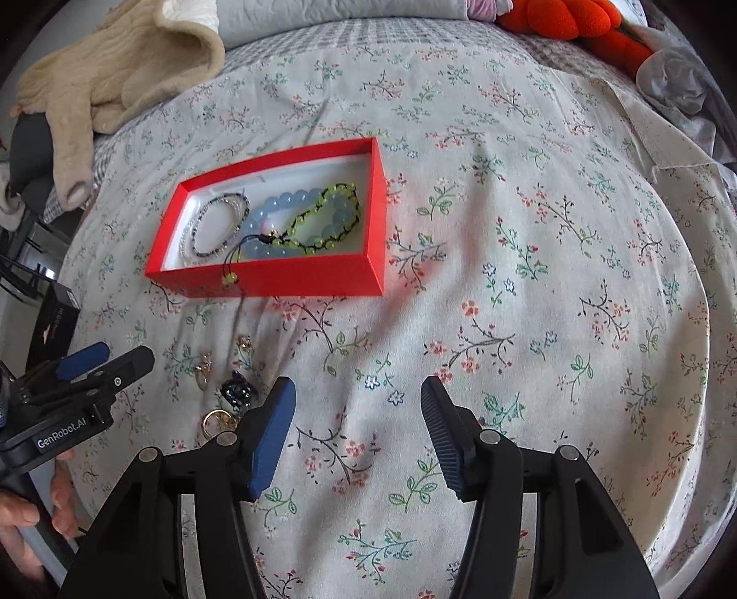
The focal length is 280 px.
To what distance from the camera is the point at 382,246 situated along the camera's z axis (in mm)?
185

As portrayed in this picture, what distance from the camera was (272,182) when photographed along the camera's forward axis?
0.20m

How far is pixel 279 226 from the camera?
178 millimetres

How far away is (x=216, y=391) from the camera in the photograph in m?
0.19

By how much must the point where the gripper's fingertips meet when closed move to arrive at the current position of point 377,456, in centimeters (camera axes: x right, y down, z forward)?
(0.9, 5.1, 2.5)

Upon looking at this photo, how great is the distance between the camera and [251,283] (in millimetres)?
181

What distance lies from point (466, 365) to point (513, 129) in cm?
26.5

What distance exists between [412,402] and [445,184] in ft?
0.56

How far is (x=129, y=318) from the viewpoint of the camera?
0.23 m

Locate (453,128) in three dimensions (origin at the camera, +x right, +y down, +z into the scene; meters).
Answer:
(0.094, -0.184, 0.231)

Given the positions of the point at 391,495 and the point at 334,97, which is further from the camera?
the point at 334,97

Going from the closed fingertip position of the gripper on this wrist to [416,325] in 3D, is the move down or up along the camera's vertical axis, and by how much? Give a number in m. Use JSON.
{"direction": "up", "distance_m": 0.027}

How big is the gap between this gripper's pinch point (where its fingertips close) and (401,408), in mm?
47

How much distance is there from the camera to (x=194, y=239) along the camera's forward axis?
202 mm

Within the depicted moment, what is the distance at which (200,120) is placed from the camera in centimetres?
34.3

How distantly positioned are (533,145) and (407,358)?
244 millimetres

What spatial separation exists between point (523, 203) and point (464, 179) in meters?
0.05

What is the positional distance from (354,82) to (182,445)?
451 millimetres

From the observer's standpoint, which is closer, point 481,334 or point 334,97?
point 481,334

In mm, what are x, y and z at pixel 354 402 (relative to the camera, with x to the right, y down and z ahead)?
(-3, 55, 167)

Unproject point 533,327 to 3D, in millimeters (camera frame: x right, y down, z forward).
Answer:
(116, 11, 164)

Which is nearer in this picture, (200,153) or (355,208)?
(355,208)

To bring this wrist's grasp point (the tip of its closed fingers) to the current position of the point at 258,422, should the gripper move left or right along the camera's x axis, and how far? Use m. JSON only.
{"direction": "left", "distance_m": 0.035}

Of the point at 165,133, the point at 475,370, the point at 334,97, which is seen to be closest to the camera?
the point at 475,370

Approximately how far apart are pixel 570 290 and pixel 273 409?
0.667 feet

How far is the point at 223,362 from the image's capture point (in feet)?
0.66

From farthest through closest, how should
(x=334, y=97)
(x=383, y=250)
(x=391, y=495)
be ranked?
1. (x=334, y=97)
2. (x=383, y=250)
3. (x=391, y=495)
